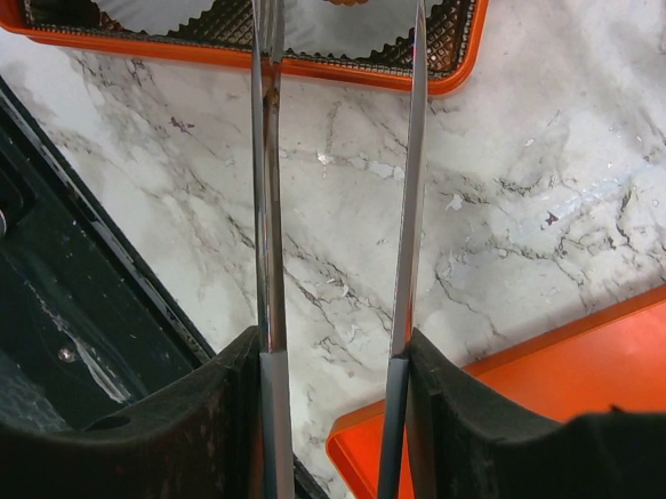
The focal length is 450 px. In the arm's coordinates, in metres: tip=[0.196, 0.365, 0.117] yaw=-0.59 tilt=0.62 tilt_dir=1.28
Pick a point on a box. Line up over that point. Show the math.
Box: at (364, 75)
Where the gripper would land: (384, 261)
Offset right in the picture ≈ 0.002 m
Offset up in the picture ≈ 0.085 m
Picture right, in the arm's axes = (cos(yaw), sin(yaw)) = (cos(-0.59), sin(-0.59)) = (0.831, -0.556)
Picture up, in the arm's axes = (-sin(yaw), cos(yaw)) = (0.556, 0.831)
Move = offset right × picture right + offset up × picture up = 0.002 × (0.831, -0.556) + 0.085 × (0.556, 0.831) = (0.049, 0.070) m
Goal = tip + move = (0.196, 0.365) + (0.049, 0.070) = (0.245, 0.435) m
Length of the move = √(0.049² + 0.070²) = 0.085 m
Lined up already (within 0.02 m)? 0.085 ≥ 0.02, so no
